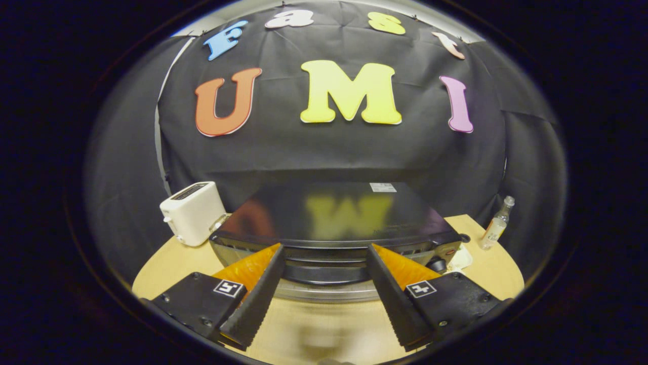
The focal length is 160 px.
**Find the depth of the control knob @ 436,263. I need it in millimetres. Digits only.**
154

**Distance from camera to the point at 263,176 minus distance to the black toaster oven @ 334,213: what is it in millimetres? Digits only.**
304

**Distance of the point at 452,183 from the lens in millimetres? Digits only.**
548

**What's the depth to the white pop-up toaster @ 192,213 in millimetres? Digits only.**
325

